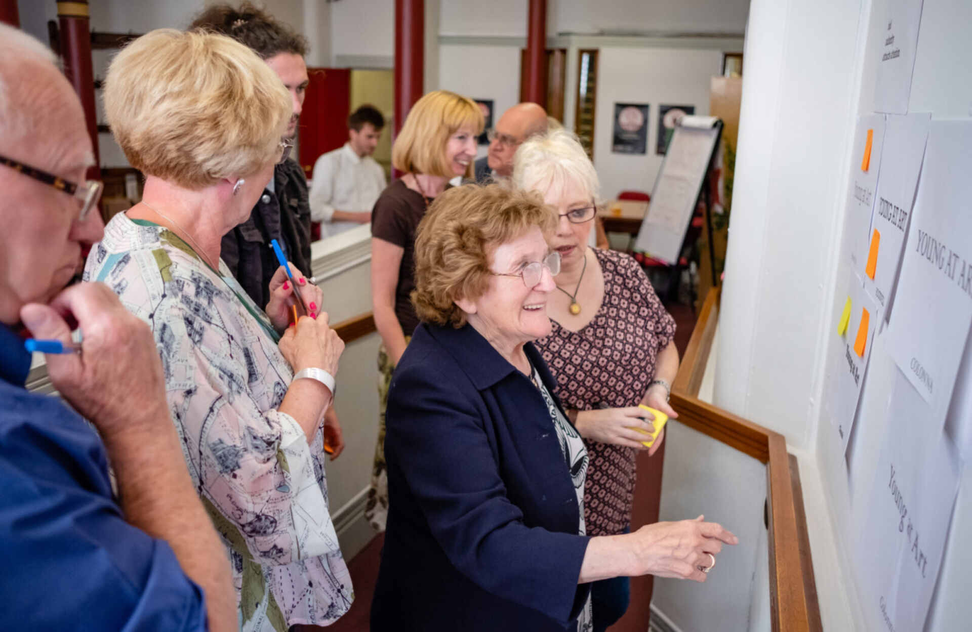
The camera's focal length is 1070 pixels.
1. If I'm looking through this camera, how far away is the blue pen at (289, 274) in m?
1.67 m
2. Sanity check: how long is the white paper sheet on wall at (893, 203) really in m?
0.28 m
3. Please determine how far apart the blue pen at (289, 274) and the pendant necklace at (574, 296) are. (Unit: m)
0.61 m
